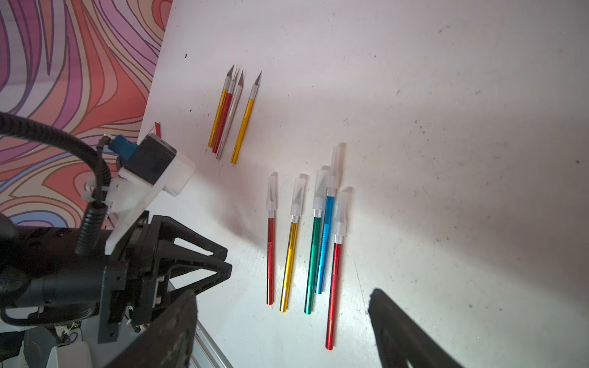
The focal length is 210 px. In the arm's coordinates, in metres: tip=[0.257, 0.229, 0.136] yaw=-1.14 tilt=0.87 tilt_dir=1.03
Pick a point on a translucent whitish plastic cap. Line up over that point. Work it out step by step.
Translucent whitish plastic cap: at (334, 177)
Going straight down, the gripper lands at: (359, 266)
Gap right in the image ≈ -0.016 m
Gap up in the image ≈ 0.082 m
Image right, in the arm's axes = (cos(yaw), sin(yaw)) = (cos(-1.14), sin(-1.14)) = (0.418, -0.909)
Image up, in the arm's axes = (-sin(yaw), cos(yaw)) = (0.909, 0.418)
Move = gap right · image right + gap up · image up = -0.016 · (0.418, -0.909) + 0.082 · (0.909, 0.418) = (0.068, 0.049) m
Target = tip + move = (0.257, 0.229) + (0.068, 0.049) = (0.325, 0.278) m
Length of the move = √(0.068² + 0.049²) = 0.084 m
Lined up to begin with (within 0.02 m)? 0.084 ≥ 0.02, so no
